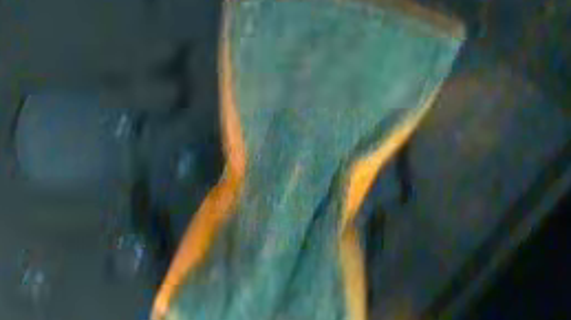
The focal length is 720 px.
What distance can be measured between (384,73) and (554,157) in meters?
0.063

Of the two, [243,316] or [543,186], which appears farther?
[543,186]

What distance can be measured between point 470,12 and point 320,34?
5.1cm

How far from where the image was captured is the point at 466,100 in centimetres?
19.2

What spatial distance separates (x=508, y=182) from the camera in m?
0.195

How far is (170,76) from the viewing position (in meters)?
0.187

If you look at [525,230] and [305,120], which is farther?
[525,230]

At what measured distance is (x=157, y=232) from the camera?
192mm

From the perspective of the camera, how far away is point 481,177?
0.639 feet

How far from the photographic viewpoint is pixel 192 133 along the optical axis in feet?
0.620

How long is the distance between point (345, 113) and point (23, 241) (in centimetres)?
9.5

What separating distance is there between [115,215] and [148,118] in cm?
2.8

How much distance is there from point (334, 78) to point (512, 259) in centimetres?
7.8

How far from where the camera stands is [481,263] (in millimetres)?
198

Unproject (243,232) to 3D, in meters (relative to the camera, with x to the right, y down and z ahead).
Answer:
(-0.010, 0.017, 0.168)

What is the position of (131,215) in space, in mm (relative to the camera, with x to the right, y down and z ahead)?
(-42, 15, 191)

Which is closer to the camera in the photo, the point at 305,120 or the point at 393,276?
the point at 305,120

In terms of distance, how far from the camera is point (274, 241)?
0.547 ft

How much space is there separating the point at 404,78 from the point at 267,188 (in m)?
0.039

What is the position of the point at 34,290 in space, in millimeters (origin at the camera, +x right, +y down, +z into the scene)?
(-70, 36, 192)

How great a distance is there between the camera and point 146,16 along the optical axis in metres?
0.185
